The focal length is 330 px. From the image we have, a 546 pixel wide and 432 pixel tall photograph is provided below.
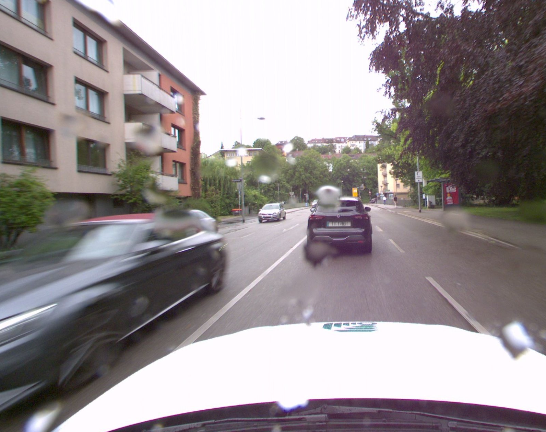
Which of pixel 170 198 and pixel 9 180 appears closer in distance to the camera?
pixel 9 180

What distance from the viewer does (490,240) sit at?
966 cm

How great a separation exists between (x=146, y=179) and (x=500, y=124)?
57.2 ft

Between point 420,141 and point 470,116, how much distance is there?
291 inches

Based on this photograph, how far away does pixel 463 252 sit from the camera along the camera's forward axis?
8062mm

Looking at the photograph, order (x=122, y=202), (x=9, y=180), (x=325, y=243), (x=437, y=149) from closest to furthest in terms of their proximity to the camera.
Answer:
(x=325, y=243) < (x=9, y=180) < (x=437, y=149) < (x=122, y=202)

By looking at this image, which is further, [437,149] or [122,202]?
[122,202]

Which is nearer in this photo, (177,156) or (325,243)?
(325,243)

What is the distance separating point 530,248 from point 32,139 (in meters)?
19.1

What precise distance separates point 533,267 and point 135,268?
7131 millimetres

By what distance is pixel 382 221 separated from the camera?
1973cm

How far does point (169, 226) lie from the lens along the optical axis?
582 cm

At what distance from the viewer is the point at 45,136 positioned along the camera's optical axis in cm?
1668

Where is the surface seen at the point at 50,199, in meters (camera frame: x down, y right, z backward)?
(-0.69, -7.98, -14.55)

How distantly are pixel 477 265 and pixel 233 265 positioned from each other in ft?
17.0

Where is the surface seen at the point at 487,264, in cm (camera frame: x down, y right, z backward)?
(108, 472, -657)

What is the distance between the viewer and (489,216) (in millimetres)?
16175

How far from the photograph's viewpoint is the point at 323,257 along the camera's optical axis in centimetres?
859

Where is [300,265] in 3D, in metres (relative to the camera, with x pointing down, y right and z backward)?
(1.14, 0.71, -7.94)

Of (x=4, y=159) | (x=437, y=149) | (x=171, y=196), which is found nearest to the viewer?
(x=4, y=159)

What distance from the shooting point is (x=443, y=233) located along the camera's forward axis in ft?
40.4

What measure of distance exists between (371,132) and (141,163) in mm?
28712

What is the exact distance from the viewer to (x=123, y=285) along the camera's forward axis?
394cm
